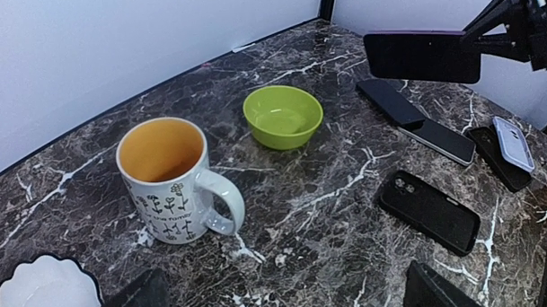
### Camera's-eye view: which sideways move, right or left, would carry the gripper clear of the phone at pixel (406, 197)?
left

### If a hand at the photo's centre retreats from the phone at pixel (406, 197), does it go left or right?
left

